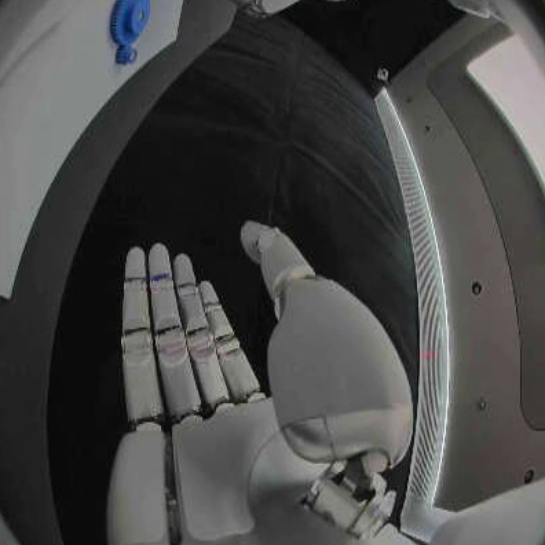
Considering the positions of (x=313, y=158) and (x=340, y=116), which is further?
(x=340, y=116)

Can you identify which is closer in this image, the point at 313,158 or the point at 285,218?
the point at 285,218

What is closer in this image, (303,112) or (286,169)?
(286,169)

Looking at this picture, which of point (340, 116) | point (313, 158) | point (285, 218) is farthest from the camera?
point (340, 116)

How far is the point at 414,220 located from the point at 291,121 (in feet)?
4.387

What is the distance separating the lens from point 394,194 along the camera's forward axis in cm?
147.2

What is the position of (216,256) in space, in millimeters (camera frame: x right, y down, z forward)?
(-173, -41, 560)

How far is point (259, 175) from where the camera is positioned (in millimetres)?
723

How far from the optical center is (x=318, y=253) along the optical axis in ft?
2.636

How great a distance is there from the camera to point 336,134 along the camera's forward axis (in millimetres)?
1160

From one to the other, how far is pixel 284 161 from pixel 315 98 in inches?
30.37

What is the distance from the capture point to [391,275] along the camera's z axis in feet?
3.614

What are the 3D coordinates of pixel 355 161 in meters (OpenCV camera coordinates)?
(0.608, -0.658, 1.203)

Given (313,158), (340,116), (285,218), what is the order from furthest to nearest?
(340,116), (313,158), (285,218)

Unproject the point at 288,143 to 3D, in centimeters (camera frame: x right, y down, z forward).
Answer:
(8.2, -52.3, 85.9)

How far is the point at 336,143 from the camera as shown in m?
1.121

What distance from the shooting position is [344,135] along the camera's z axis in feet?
4.016

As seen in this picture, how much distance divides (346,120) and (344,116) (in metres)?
0.046

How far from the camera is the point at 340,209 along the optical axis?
957mm

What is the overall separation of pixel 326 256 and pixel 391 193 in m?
1.155

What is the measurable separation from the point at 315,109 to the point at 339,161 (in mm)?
370

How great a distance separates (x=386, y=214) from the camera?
1266 mm

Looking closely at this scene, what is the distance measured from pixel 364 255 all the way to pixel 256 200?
662mm
